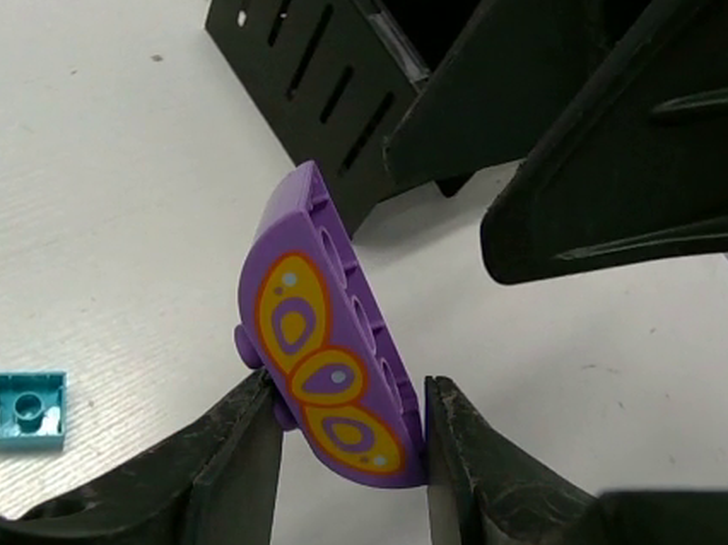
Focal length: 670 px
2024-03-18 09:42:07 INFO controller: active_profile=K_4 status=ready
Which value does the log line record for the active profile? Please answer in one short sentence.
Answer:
The log line records the active profile as K_4.
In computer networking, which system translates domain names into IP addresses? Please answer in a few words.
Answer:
The Domain Name System (DNS)
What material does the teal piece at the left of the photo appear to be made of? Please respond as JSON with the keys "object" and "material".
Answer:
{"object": "teal piece", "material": "plastic"}
From this vantage point, how far off is the bin located at (298, 41) in inches? Answer in JSON.
Answer:
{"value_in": 16.1}
Estimate, in the real 3D scene, the distance from the surface at (41, 281) to the bin located at (298, 41). [inches] Answer in JSON.
Answer:
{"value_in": 7.9}
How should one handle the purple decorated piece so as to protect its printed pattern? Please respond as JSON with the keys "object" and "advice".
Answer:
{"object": "purple decorated piece", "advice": "Grasp it firmly but gently, and avoid scraping the printed surface."}
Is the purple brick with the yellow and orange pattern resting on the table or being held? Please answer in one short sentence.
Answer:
The purple brick is being held between the fingers of the gripper.
Which one is more distant from the lens: the surface at (74, 222) or the surface at (433, 262)? Answer in JSON.
Answer:
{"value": "surface at (433, 262)"}
